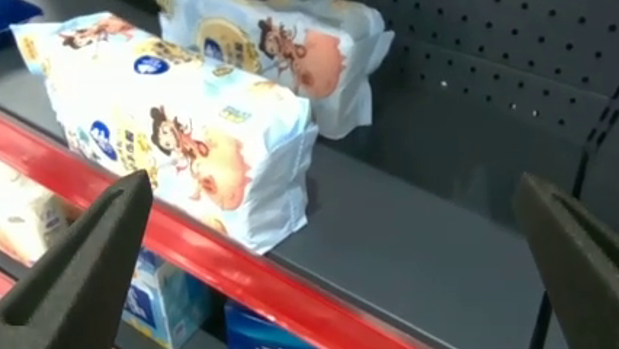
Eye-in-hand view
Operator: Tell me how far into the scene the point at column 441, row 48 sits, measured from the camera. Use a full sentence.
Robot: Along the camera's viewing axis, the point at column 441, row 48 is 20.0in out.
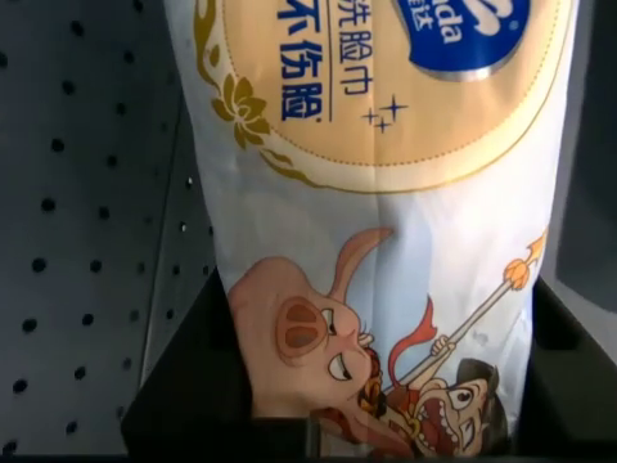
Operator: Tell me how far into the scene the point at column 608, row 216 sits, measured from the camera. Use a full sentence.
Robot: Along the camera's viewing axis, the point at column 608, row 216 is 7.2in out.
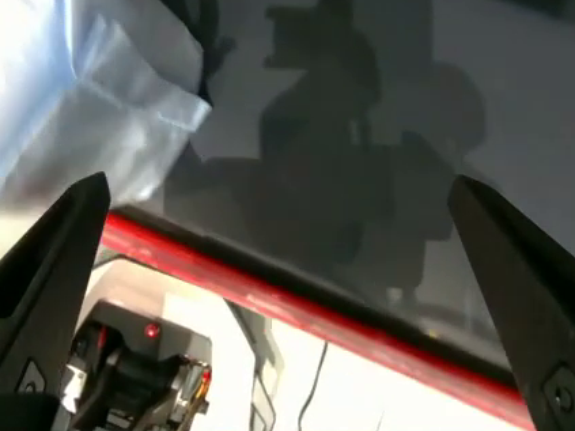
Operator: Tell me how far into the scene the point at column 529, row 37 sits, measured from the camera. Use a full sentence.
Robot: Along the camera's viewing axis, the point at column 529, row 37 is 7.2in out.
